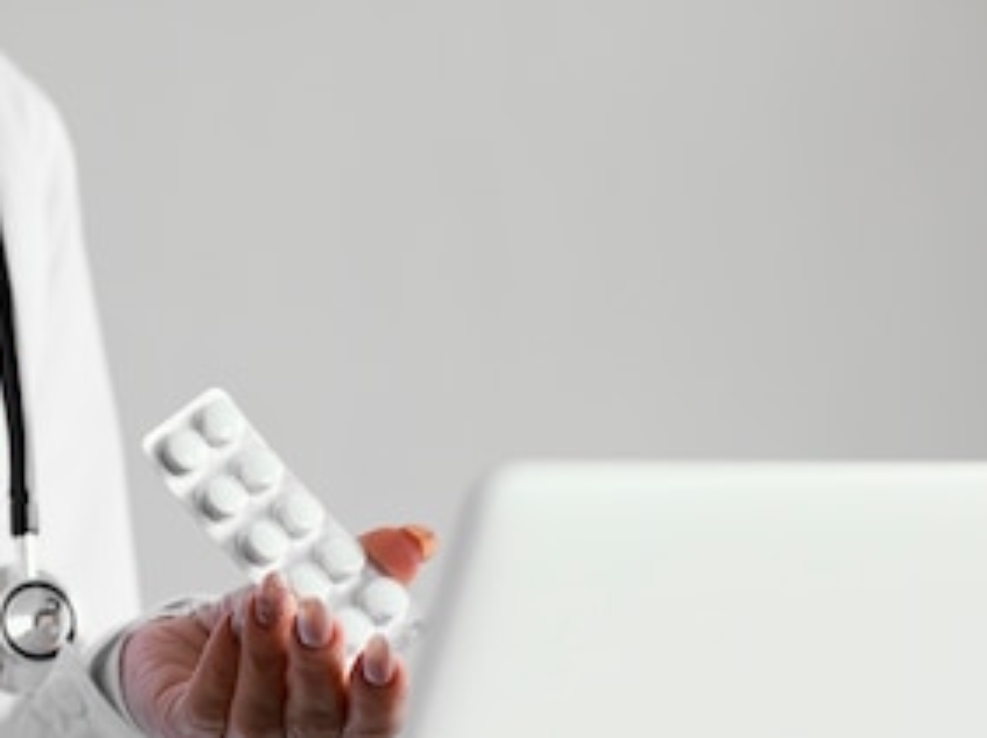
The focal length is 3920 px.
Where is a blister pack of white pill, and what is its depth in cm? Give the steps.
Location: (274, 519)
Edge pixels: (169, 417), (404, 645)
Size in the image = sqrt((404 - 169)**2 + (645 - 417)**2) = 327 px
Actual size ~ 10.9 cm
Distance from the camera = focal length * actual size / size in the image = 3920 * 10.9 / 327 = 130.7 cm
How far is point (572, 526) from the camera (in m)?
0.890
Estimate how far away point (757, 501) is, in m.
0.910
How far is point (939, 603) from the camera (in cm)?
95.3
